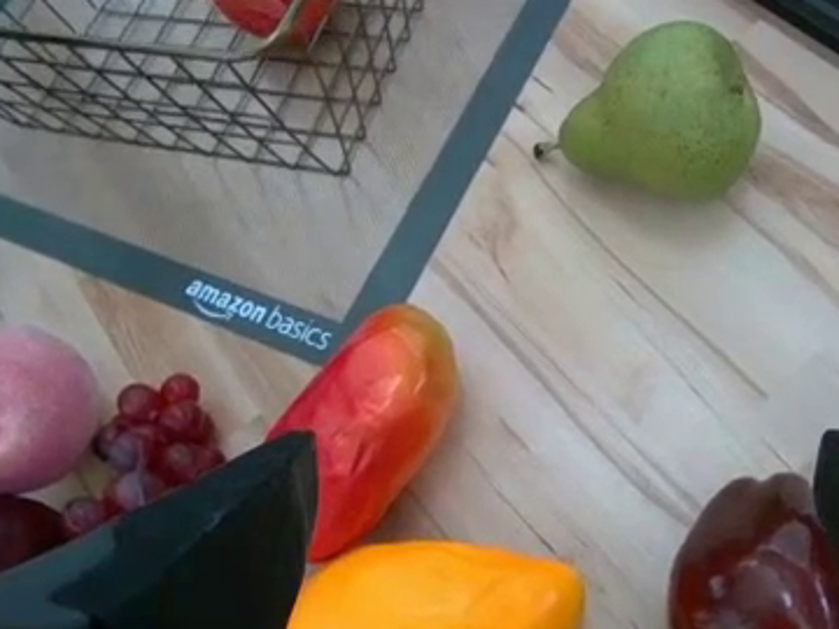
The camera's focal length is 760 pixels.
<question>If objects are stored in an array ordered by image column, with index 0 at the left, which gets the last index: the matte green pear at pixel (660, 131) or the red fruit at pixel (136, 397)?</question>
<answer>the matte green pear</answer>
<question>Asked which side of the matte green pear the red fruit at pixel (136, 397) is on, which answer would be a lie, left or right?</question>
<answer>right</answer>
